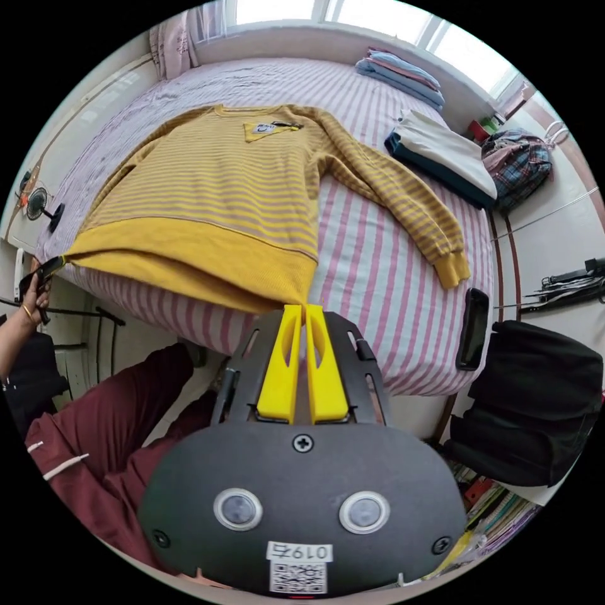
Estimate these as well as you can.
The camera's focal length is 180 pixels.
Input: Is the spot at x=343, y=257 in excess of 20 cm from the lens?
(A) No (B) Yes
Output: (B) Yes
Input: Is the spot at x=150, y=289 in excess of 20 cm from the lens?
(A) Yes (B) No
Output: (A) Yes
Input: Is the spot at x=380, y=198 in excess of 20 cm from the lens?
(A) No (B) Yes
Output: (B) Yes
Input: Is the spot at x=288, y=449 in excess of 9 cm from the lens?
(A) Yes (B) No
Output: (B) No
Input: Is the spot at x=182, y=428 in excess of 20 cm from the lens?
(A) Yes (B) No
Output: (A) Yes
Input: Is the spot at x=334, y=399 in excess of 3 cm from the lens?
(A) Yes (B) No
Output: (A) Yes
